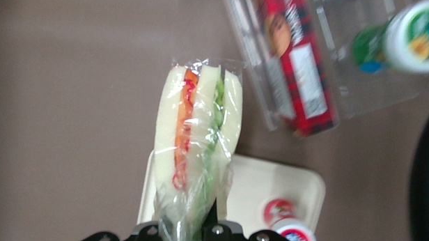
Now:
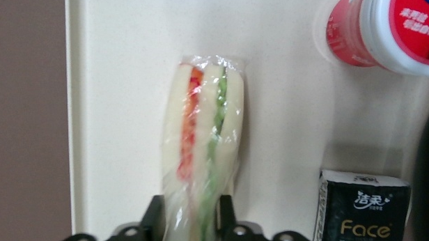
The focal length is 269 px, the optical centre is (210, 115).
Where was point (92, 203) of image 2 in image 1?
out of view
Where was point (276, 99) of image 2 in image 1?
hidden
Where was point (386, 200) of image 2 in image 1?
out of view
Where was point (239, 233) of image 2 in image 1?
on the gripper
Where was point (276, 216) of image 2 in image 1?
out of view
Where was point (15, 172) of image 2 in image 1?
out of view
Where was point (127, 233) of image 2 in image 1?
on the gripper
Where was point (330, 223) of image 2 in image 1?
out of view
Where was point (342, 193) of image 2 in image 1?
out of view
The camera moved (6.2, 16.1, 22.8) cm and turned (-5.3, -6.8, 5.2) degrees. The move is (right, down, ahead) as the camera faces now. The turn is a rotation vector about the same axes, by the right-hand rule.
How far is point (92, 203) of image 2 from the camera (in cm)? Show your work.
Match in image 1: out of view, so can't triangulate
Depth ≈ 24.2 cm
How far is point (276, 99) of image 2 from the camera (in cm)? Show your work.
Match in image 1: hidden, so can't triangulate
Depth ≈ 19.8 cm
